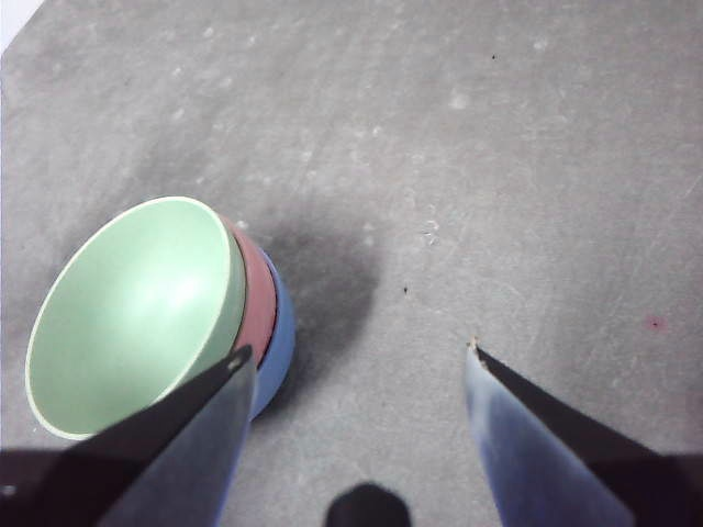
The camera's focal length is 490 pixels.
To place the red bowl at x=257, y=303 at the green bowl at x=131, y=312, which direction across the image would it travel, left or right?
left

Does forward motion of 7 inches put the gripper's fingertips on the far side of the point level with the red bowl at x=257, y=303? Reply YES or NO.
YES

